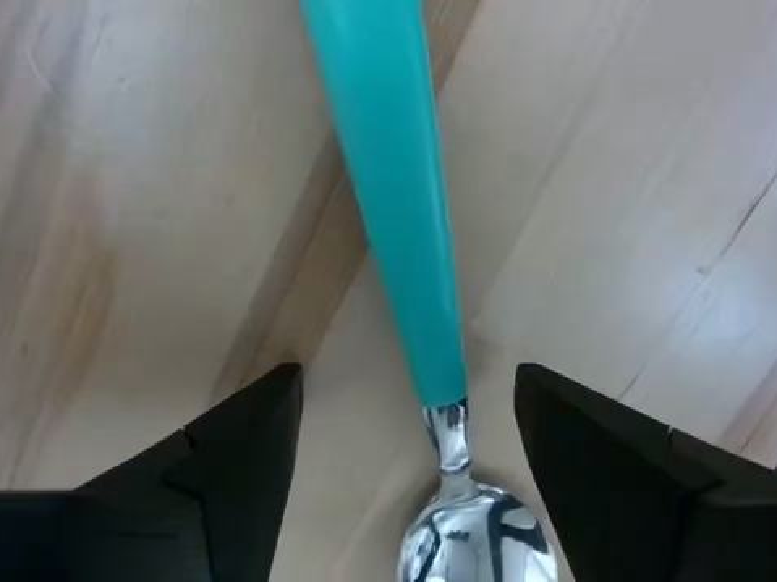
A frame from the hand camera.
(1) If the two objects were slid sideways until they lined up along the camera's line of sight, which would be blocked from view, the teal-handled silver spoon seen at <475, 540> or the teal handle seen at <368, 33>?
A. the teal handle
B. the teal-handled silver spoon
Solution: B. the teal-handled silver spoon
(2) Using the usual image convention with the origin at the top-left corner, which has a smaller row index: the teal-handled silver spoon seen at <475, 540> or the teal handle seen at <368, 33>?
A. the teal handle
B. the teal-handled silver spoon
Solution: A. the teal handle
